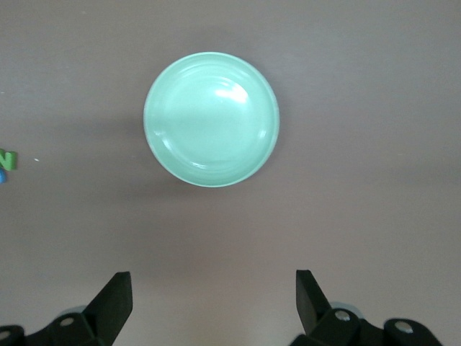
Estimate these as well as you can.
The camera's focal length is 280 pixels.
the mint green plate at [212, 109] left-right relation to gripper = Left
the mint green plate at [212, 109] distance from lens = 430 millimeters
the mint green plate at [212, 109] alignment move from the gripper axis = 17 millimeters left, then 127 millimeters up
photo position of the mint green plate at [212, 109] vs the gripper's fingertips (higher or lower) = Higher
